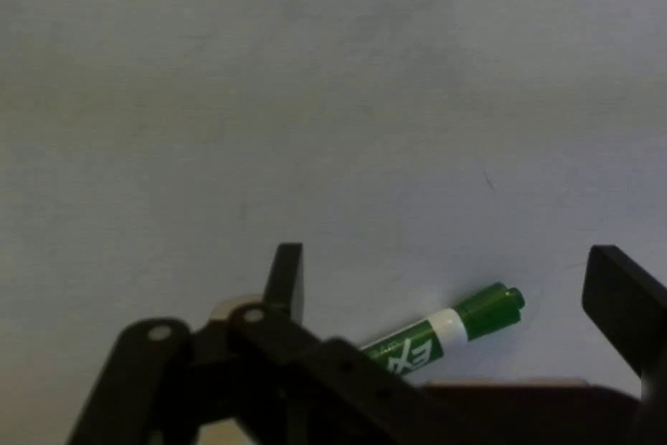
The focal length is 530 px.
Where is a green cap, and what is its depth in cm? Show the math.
Pixel: (489, 310)
Edge pixels: (463, 323), (522, 294)
Apparent size = √((522 − 463)² + (323 − 294)²) = 66 px
Real size ≈ 2.9 cm
Distance = focal length × real size ÷ apparent size = 530 × 2.9 ÷ 66 = 23.3 cm
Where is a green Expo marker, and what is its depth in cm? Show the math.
Pixel: (410, 349)
Edge pixels: (437, 312), (454, 348)
Apparent size = √((454 − 437)² + (348 − 312)²) = 40 px
Real size ≈ 1.5 cm
Distance = focal length × real size ÷ apparent size = 530 × 1.5 ÷ 40 = 19.9 cm
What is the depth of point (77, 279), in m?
0.193
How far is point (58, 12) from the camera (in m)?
0.171
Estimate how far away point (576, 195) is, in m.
0.230
